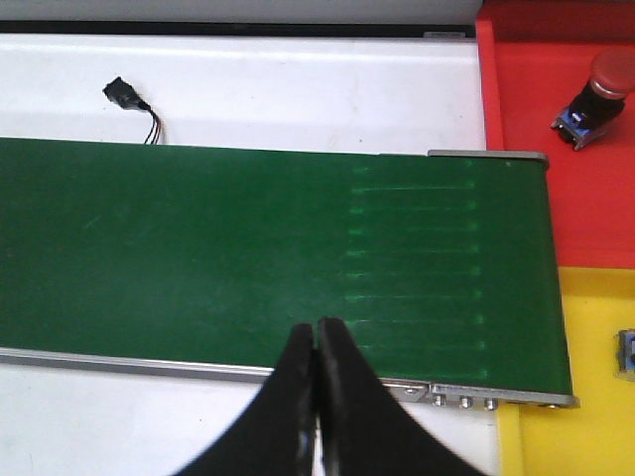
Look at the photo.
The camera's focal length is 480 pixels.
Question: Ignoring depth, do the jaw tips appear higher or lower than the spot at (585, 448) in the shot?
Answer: higher

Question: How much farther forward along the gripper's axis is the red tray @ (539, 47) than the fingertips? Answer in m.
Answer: 0.369 meters

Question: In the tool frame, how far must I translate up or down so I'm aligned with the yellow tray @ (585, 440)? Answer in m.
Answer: 0.162 meters down

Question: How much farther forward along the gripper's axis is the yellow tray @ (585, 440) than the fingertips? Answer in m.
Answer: 0.140 meters

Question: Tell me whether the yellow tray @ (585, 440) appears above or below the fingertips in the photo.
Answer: below

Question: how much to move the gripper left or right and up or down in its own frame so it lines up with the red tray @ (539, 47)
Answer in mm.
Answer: 202 millimeters right; 68 millimeters up

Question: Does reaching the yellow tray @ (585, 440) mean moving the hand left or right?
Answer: right

